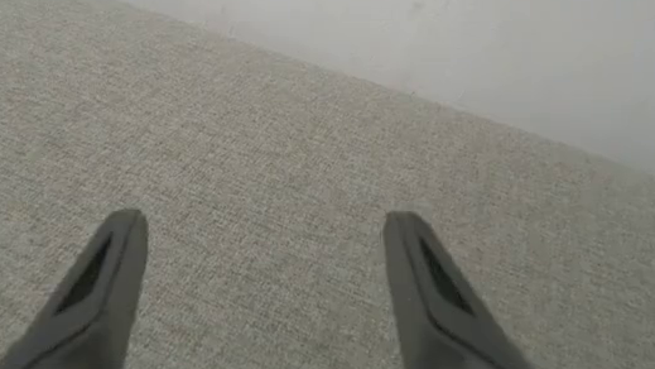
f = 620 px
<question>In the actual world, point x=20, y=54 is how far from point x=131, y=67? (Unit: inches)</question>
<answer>2.0 in</answer>
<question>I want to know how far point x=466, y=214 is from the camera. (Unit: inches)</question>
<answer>9.2 in</answer>
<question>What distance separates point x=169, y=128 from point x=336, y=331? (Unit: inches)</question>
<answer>4.3 in</answer>
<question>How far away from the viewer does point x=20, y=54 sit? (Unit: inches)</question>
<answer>10.5 in</answer>
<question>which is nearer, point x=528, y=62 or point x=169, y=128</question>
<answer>point x=169, y=128</answer>
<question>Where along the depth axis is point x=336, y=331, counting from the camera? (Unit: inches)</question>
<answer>7.2 in</answer>
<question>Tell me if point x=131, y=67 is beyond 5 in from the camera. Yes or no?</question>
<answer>yes</answer>
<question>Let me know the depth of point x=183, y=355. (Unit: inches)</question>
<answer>6.6 in</answer>
